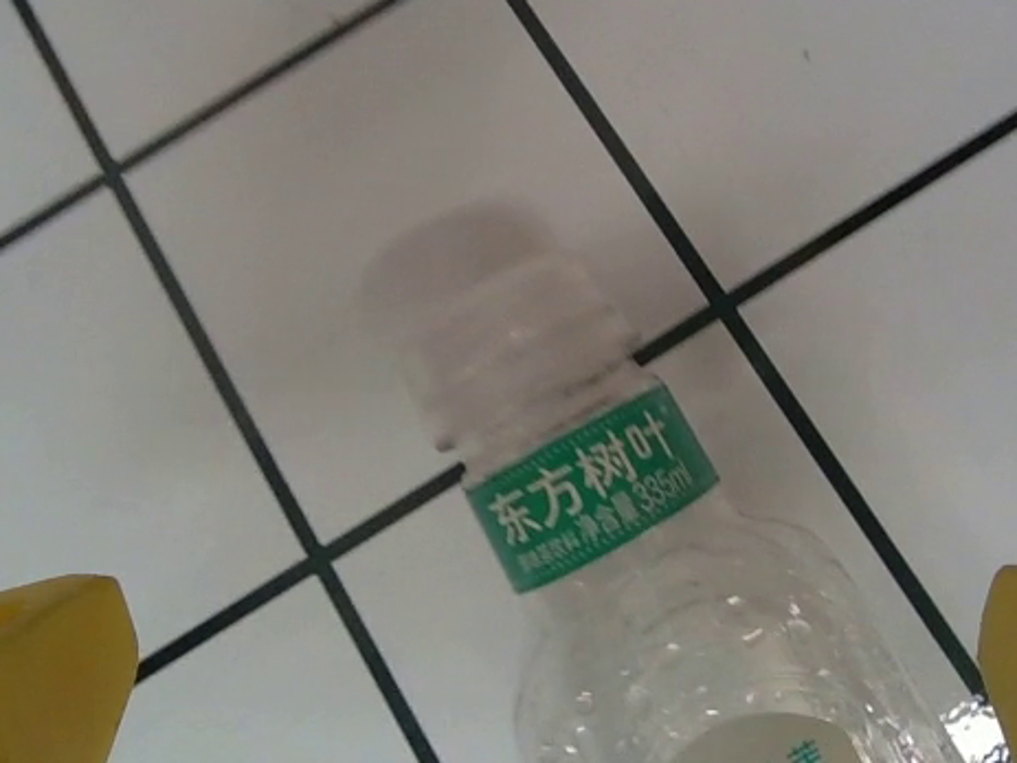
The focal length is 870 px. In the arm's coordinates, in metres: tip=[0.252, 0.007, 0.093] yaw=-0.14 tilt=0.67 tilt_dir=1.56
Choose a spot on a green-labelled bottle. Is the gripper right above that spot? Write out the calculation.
Green-labelled bottle: at (646, 618)
Where the gripper would land: (579, 576)
Gap right in the picture ≈ 0.010 m
Gap up in the picture ≈ -0.006 m
Picture right, in the arm's axes = (cos(yaw), sin(yaw)) = (cos(-0.14), sin(-0.14)) = (0.990, -0.140)
Picture up, in the arm's axes = (-sin(yaw), cos(yaw)) = (0.140, 0.990)
Move = gap right * picture right + gap up * picture up = 0.010 * (0.990, -0.140) + (-0.006) * (0.140, 0.990) = (0.009, -0.007) m
Goal = tip + move = (0.252, 0.007) + (0.009, -0.007) = (0.261, 0.000) m
Distance to move = sqrt(0.009^2 + (-0.007)^2) = 0.011 m
Lined up (within 0.02 m)? 0.011 < 0.02, so yes
